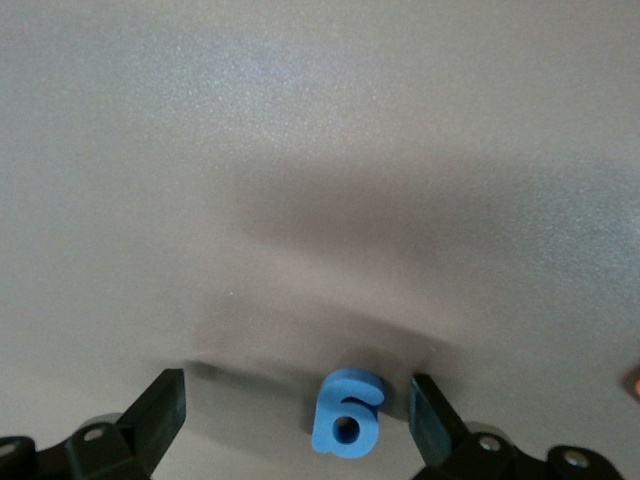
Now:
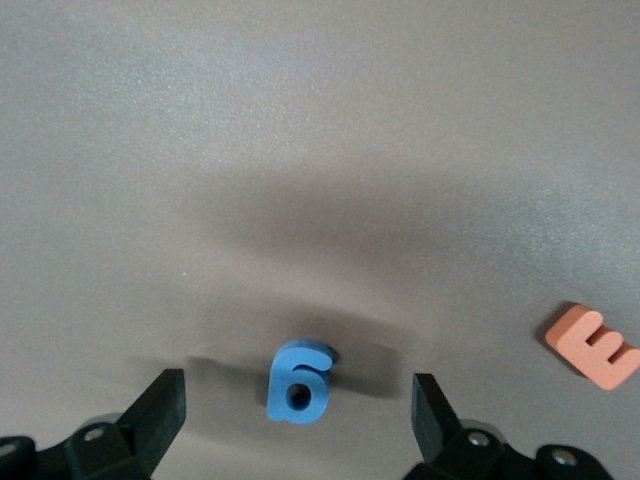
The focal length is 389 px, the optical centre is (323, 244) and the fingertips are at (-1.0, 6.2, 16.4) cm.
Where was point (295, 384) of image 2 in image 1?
[343, 416]
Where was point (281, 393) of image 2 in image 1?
[328, 424]
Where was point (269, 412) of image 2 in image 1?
[314, 442]
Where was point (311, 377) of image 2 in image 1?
[361, 411]
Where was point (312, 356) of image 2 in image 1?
[362, 389]
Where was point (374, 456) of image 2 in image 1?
out of view
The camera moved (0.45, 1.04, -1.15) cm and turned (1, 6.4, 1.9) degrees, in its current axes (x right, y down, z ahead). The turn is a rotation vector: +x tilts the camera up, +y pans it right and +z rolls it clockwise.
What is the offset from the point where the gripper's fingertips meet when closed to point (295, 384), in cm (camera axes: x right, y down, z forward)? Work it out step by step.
In image 1: (343, 416)
Lens distortion: small
Without the rotation = (343, 416) rotated by (-1, -6.4, -1.9) degrees = (305, 424)
Disparity in y = 424 − 384 = 40 px
Pixels from centre = 424 − 244 = 180 px
Depth = (focal length × move down − pixels from centre × move ahead) ÷ disparity = (389 × 1.04 − 180 × (-1.15)) ÷ 40 = (404.56 − (-207)) ÷ 40 = 611.56 ÷ 40 = 15.3 cm
Right of the camera = (x − centre x) × depth ÷ focal length = (295 − 323) × 15.3 ÷ 389 = -1.1 cm
Down from the camera = (y − centre y) × depth ÷ focal length = (384 − 244) × 15.3 ÷ 389 = 5.5 cm
From the fingertips = (right, down, depth) − fingertips = (-1.1, 5.5, 15.3) − (-1.0, 6.2, 16.4) = (-0.1, -0.7, -1.1) cm
Between the fingers? yes
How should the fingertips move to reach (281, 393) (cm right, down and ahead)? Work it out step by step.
In image 1: (328, 424)
Lens distortion: small
Without the rotation = (328, 424) rotated by (-1, -6.4, -1.9) degrees = (290, 434)
Disparity in y = 434 − 393 = 41 px
Pixels from centre = 434 − 244 = 190 px
Depth = (focal length × move down − pixels from centre × move ahead) ÷ disparity = (389 × 1.04 − 190 × (-1.15)) ÷ 41 = (404.56 − (-218.5)) ÷ 41 = 623.06 ÷ 41 = 15.2 cm
Right of the camera = (x − centre x) × depth ÷ focal length = (281 − 323) × 15.2 ÷ 389 = -1.6 cm
Down from the camera = (y − centre y) × depth ÷ focal length = (393 − 244) × 15.2 ÷ 389 = 5.8 cm
From the fingertips = (right, down, depth) − fingertips = (-1.6, 5.8, 15.2) − (-1.0, 6.2, 16.4) = (-0.6, -0.4, -1.2) cm
Between the fingers? yes
